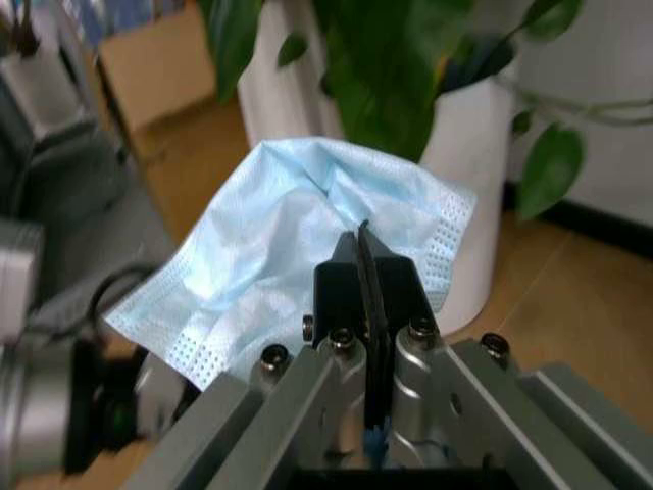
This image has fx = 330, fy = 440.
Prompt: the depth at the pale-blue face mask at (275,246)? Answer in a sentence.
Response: Measured from the camera, the pale-blue face mask at (275,246) is 16.2 cm away.

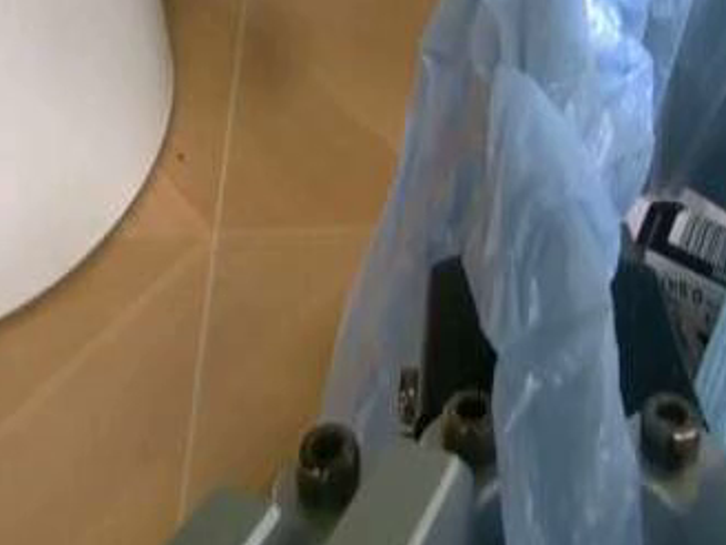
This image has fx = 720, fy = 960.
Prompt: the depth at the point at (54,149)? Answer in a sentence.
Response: Measured from the camera, the point at (54,149) is 48.6 cm away.

